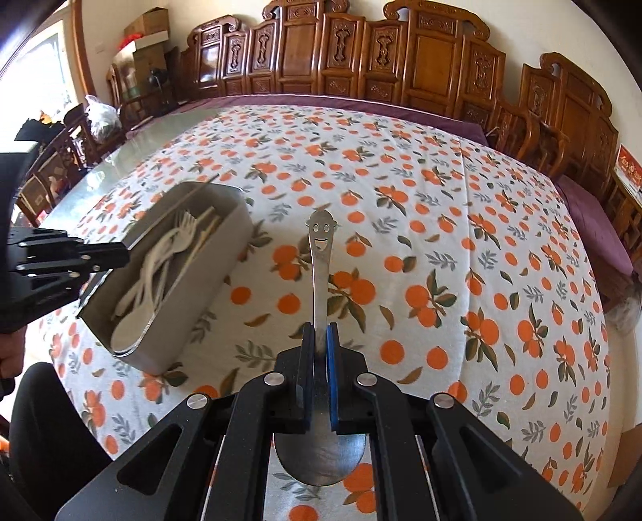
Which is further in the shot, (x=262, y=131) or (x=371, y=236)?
(x=262, y=131)

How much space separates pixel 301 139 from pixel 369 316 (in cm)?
38.0

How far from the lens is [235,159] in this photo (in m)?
0.40

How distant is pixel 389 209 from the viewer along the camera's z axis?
0.991 ft

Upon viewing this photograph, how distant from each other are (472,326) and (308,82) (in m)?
1.39

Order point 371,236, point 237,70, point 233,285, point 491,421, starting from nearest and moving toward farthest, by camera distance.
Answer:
point 491,421 < point 233,285 < point 371,236 < point 237,70

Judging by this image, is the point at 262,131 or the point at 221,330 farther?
the point at 262,131

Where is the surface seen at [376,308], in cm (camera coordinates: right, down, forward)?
(5.1, 3.5, 22.0)

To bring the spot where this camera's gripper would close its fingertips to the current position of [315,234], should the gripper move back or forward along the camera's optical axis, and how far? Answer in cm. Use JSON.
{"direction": "forward", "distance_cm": 2.4}

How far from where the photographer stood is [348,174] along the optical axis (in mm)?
352

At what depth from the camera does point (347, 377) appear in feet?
0.28

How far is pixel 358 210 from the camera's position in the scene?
300 mm

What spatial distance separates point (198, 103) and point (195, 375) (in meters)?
1.72

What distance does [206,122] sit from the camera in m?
0.58

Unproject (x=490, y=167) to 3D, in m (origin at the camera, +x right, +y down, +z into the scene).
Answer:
(0.357, -0.217, 0.395)

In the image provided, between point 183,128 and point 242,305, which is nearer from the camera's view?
point 242,305

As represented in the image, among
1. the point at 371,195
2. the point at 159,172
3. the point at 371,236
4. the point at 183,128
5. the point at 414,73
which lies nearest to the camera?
the point at 371,236

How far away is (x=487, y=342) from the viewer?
0.627 feet

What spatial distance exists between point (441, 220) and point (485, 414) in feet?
0.78

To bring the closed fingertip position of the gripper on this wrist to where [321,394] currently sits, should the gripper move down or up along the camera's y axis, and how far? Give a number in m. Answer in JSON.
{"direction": "down", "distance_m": 0.018}

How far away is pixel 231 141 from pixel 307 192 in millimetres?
275

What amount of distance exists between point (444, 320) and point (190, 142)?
63.3 centimetres

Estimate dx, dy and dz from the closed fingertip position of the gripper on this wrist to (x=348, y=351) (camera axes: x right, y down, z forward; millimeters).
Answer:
(11, -2, -27)

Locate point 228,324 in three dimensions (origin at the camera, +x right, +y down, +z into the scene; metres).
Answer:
(-0.084, 0.050, 0.212)

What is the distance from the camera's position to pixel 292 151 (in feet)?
1.33

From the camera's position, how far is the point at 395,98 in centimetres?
95.2

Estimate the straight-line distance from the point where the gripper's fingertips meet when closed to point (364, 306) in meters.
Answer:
0.10
